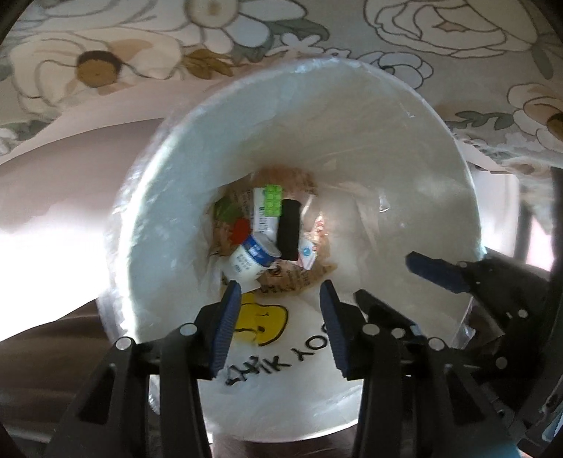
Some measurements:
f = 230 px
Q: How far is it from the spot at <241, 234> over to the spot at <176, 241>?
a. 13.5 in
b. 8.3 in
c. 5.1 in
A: b.
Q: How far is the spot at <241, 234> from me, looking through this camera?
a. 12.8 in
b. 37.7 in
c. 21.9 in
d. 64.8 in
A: a.
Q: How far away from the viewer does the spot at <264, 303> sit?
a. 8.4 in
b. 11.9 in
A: b.
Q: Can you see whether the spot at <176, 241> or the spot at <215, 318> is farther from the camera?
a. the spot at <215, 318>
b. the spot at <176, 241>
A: b.
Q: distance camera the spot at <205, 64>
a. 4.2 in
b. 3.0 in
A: b.
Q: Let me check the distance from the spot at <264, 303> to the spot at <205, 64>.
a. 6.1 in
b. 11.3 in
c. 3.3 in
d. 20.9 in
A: b.
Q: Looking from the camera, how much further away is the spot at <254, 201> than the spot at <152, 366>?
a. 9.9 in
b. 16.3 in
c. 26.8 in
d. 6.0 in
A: a.
